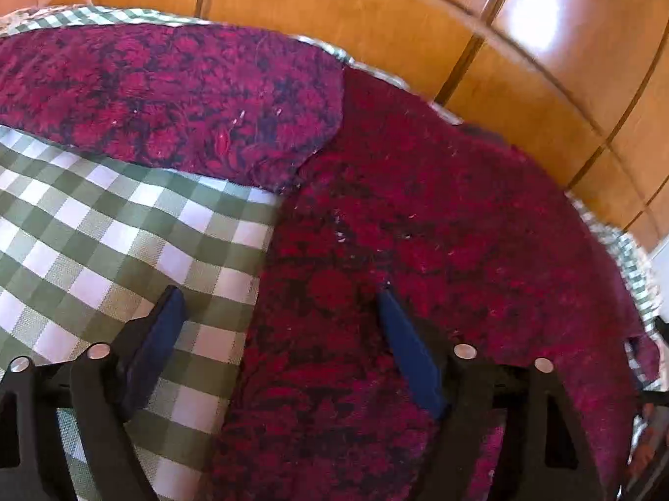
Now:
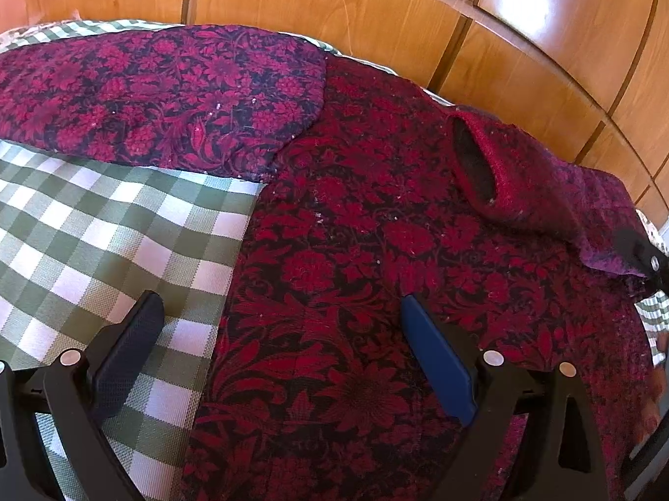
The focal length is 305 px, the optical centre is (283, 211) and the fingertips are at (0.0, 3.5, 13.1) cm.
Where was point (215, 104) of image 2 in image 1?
[238, 112]
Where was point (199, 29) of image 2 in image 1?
[220, 28]
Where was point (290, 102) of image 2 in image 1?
[312, 115]
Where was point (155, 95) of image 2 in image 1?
[177, 95]
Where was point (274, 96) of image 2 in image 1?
[297, 107]
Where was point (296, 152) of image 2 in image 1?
[318, 167]
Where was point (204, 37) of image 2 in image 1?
[225, 38]
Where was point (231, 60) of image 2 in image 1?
[253, 65]
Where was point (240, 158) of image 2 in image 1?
[264, 170]
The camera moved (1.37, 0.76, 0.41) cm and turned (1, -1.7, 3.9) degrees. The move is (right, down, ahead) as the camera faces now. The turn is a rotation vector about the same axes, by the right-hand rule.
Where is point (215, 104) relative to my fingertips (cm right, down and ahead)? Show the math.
Same point in image 1: (238, 112)
Lens distortion: small
Without the rotation = (238, 112) rotated by (-1, 1.7, -3.9) degrees = (241, 121)
Shift in x = 241 - 215 = 26 px
Pixels from centre = 241 - 283 = -42 px
Depth = (focal length * move right - pixels from centre * move ahead) / shift = (305 * 1.37 - (-42) * 0.41) / 26 = (417.85 - (-17.22)) / 26 = 435.07 / 26 = 16.7 cm
Right of the camera ~ -4.0 cm
Down from the camera ~ -6.2 cm
Offset = (right, down, depth) - fingertips = (-4.0, -6.2, 16.7) - (0.0, 3.5, 13.1) = (-4.0, -9.7, 3.6) cm
Between the fingers? no
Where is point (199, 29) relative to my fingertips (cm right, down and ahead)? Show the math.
Same point in image 1: (220, 28)
Lens distortion: too large to triangulate
Depth ~ 20.3 cm
Right of the camera ~ -6.6 cm
Down from the camera ~ -14.4 cm
Offset = (right, down, depth) - fingertips = (-6.6, -14.4, 20.3) - (0.0, 3.5, 13.1) = (-6.6, -17.9, 7.2) cm
Between the fingers? no
